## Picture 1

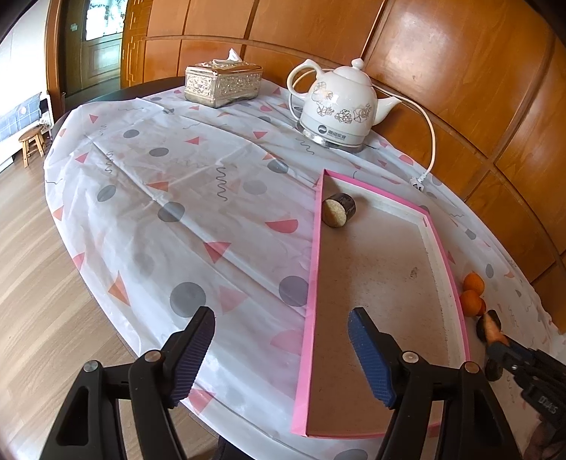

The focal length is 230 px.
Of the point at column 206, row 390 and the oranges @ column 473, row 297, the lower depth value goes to the point at column 206, row 390.
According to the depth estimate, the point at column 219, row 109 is 45.7cm from the camera.
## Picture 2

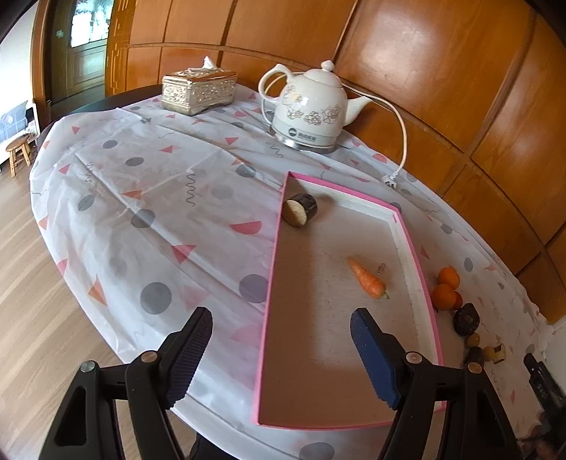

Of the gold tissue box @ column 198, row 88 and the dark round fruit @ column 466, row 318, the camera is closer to the dark round fruit.
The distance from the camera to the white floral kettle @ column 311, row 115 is 39.9cm.
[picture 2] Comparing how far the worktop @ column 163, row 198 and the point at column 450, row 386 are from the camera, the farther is the worktop @ column 163, row 198.
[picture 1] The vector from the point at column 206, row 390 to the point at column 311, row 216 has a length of 21.7cm.
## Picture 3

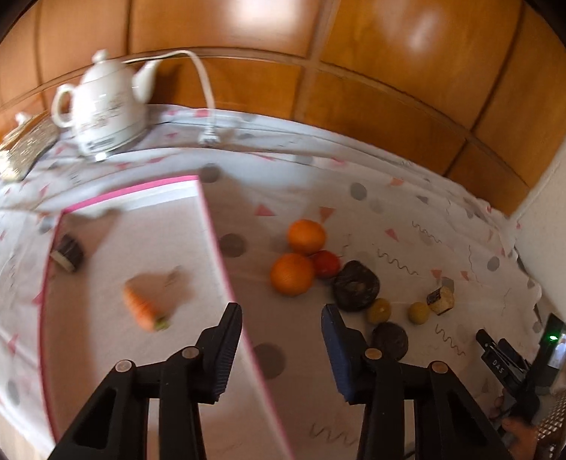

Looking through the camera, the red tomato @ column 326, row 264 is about 22.4cm away.
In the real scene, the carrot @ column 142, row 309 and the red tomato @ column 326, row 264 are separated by 17.3cm, point to point.
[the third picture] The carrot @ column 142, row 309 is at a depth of 15.0cm.
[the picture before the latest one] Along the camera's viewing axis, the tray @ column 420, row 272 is 25.2cm out.
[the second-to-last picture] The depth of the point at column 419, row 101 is 40.0cm.
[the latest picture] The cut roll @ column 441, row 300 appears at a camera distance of 22.5cm.
